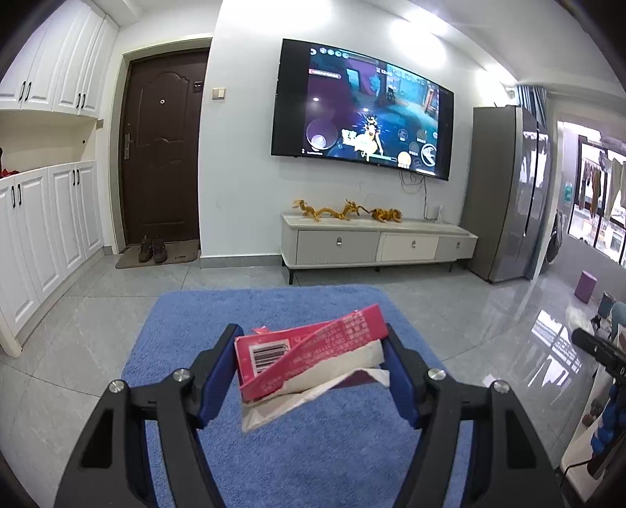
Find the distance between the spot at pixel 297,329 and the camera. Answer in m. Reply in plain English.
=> The spot at pixel 297,329 sits 0.104 meters from the camera.
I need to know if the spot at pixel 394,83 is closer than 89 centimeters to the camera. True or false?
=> False.
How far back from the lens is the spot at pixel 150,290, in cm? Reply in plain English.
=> The distance between the lens and the spot at pixel 150,290 is 133.6 centimeters.
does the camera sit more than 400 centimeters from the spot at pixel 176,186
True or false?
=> False.
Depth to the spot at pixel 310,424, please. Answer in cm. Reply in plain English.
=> The distance between the lens and the spot at pixel 310,424 is 28.1 centimeters.
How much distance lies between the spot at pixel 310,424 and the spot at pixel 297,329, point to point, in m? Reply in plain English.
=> Measured point to point, the spot at pixel 310,424 and the spot at pixel 297,329 are 0.264 meters apart.
